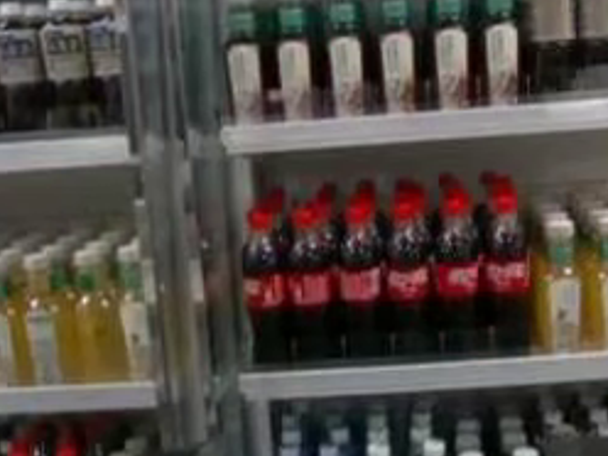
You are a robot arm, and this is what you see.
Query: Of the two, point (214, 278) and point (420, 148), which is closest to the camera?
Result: It's point (214, 278).
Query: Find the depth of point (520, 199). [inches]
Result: About 55.9 inches.
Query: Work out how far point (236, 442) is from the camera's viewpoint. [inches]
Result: The depth is 46.4 inches.
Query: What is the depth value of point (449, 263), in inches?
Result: Around 45.1 inches.
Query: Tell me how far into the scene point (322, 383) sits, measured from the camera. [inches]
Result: The depth is 45.6 inches.
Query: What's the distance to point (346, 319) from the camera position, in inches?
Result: It's 46.4 inches away.
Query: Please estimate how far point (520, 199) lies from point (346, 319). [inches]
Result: Somewhere around 17.4 inches.
